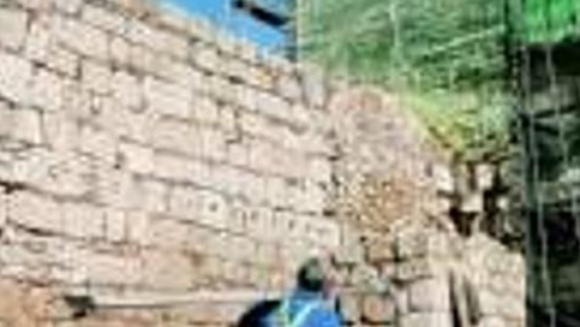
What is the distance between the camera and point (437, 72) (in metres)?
26.1

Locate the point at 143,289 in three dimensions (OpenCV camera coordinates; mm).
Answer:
(-1284, 1100, 11731)

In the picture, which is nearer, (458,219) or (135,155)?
(135,155)

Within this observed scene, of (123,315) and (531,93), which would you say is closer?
(123,315)

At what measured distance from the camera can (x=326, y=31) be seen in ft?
94.7

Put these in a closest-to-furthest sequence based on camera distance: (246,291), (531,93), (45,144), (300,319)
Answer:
(300,319)
(45,144)
(246,291)
(531,93)

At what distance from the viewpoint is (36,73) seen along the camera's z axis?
10883 mm

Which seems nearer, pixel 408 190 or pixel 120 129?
pixel 120 129

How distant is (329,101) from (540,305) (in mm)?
10320

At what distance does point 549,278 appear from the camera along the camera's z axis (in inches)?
959

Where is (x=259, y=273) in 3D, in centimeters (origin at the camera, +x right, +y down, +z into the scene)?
(-30, 112, 1364)

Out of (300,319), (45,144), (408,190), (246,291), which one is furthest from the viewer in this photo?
(408,190)

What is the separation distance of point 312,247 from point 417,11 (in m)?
13.0

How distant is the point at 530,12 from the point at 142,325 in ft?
51.0

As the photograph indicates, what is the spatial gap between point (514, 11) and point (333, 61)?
14.0 feet

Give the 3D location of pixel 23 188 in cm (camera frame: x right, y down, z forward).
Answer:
(-211, 19, 1056)

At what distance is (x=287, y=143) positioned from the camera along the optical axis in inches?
573

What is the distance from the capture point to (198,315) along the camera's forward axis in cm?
1249

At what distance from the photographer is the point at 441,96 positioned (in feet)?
83.0

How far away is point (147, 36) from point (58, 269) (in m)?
2.62

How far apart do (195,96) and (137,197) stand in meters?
1.48

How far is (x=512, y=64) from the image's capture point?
83.3 feet

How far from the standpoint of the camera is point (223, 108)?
13.4m
